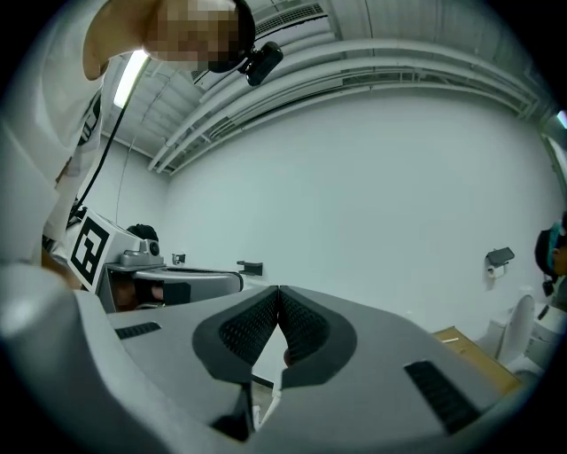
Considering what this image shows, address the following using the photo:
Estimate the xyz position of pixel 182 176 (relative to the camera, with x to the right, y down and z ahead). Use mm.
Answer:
(-1664, -783, 1895)

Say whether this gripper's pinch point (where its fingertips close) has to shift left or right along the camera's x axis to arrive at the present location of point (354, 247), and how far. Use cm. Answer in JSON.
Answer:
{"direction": "right", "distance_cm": 43.7}

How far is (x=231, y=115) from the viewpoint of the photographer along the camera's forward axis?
1.223 m

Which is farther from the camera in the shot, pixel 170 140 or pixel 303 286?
pixel 170 140

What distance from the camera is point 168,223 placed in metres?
1.810

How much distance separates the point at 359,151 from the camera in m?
0.794

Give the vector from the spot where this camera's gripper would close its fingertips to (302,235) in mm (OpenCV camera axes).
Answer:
(149, 26, 757)

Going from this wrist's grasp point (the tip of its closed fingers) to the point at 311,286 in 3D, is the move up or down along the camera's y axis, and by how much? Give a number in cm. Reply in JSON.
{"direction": "down", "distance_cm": 34.1}

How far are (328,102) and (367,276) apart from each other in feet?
4.882

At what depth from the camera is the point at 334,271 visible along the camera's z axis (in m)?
0.735

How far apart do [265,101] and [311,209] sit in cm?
122.5

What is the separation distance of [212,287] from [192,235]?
1.637 m

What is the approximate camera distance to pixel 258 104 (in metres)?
1.111

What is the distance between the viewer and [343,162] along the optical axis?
2.726 ft

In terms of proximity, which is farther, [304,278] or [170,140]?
[170,140]

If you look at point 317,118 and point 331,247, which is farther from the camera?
point 317,118

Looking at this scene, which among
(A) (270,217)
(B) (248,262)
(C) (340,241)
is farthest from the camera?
(A) (270,217)

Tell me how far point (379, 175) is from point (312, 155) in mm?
499

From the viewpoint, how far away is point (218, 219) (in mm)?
1247

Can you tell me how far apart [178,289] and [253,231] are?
0.956 metres

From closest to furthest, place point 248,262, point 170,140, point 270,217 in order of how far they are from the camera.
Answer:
point 248,262, point 270,217, point 170,140

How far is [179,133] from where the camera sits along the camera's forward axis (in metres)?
1.226

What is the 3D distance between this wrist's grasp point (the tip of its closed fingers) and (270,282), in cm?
86.7

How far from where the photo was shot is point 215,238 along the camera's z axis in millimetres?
1215

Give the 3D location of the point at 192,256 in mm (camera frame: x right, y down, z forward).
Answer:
(-1006, 382, 1348)

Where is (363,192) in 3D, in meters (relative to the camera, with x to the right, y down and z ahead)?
(0.514, -0.189, 0.743)

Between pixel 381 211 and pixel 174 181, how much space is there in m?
2.987
